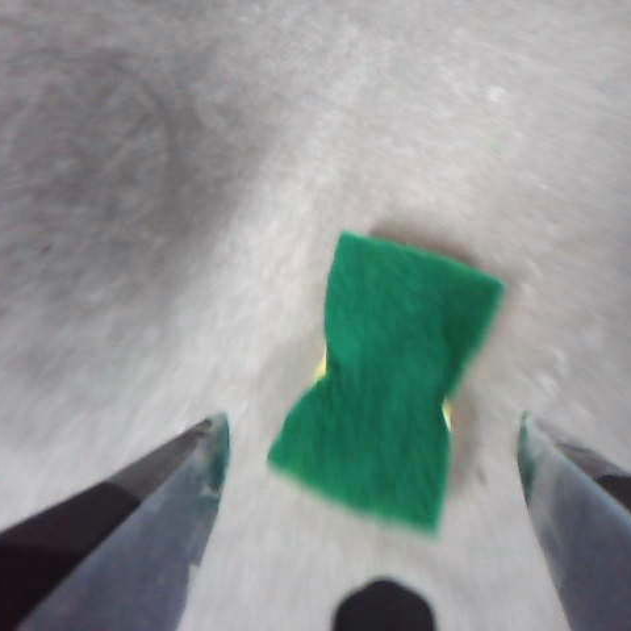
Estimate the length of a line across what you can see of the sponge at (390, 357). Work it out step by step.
Real size: about 9.6 cm
Edge pixels: (348, 506), (420, 252)
Size in pixels = sqrt((420 - 348)^2 + (506 - 252)^2) = 264 px
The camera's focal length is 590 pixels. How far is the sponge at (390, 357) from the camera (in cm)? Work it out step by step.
Distance = focal length * real size / size in pixels = 590 * 9.6 / 264 = 21.5 cm
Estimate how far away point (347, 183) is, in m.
0.26
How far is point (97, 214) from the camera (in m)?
0.26
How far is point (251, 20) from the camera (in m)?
0.28
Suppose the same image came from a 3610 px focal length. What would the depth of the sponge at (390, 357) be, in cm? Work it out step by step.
Distance = focal length * real size / size in pixels = 3610 * 9.6 / 264 = 131.3 cm
